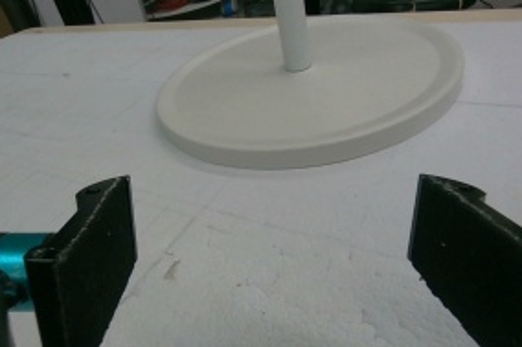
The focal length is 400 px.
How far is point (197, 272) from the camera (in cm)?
16.5
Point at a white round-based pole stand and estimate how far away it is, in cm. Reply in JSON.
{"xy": [254, 116], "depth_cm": 23.5}
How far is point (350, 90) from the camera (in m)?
0.235
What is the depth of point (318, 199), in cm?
18.4
